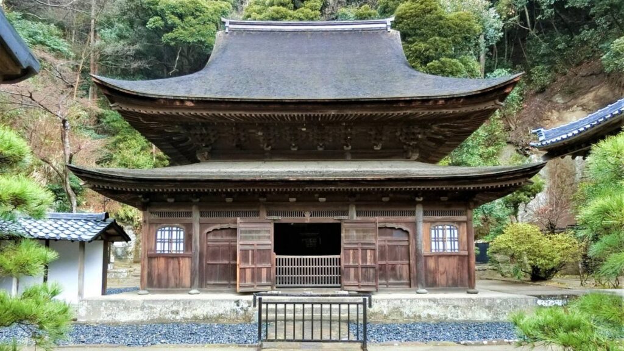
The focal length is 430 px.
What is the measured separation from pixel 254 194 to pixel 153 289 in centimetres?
368

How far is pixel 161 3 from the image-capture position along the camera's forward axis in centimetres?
2936

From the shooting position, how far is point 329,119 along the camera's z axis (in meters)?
11.6

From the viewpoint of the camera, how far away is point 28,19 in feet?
92.5

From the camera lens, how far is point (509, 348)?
7480mm

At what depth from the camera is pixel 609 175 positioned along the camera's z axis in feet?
12.0

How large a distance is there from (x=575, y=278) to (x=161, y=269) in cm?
1605

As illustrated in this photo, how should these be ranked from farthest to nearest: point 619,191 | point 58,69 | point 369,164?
point 58,69, point 369,164, point 619,191

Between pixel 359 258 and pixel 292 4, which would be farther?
pixel 292 4

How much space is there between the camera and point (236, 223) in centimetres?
1132

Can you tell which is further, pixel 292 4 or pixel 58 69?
pixel 292 4

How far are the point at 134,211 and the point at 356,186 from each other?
16.2m

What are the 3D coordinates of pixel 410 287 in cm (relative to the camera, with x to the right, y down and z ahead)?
(263, 300, 1135)

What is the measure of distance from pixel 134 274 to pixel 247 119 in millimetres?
12928

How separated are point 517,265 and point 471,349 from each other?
10103 mm

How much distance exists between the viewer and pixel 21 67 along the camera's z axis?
3.46 metres

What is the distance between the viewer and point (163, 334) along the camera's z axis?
889cm

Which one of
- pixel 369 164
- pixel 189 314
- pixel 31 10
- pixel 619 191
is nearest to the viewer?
pixel 619 191

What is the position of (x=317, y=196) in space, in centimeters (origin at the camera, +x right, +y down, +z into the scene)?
(14, 56, 1139)

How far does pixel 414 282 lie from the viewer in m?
11.3

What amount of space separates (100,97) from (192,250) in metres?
23.7

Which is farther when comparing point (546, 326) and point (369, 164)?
point (369, 164)

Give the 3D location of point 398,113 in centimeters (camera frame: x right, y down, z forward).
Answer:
(227, -165, 1121)
